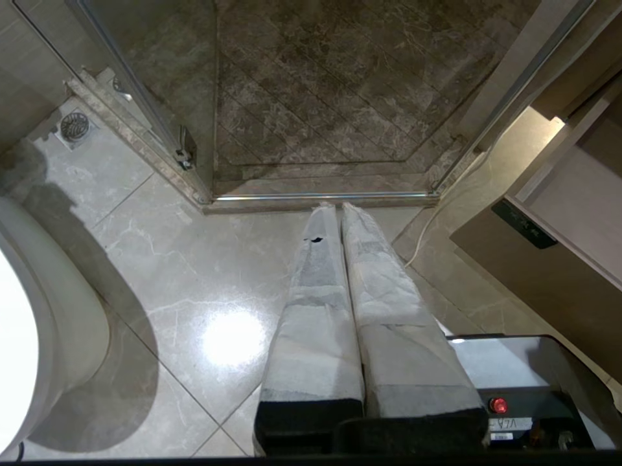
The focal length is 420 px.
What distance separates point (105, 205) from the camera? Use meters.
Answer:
1.078 meters
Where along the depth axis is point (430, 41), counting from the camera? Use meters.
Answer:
1.203 meters
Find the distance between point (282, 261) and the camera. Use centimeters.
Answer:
104.3 centimeters
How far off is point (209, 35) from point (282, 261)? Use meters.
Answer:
0.658 meters
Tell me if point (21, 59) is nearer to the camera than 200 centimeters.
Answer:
Yes
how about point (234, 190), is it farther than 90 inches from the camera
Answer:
No
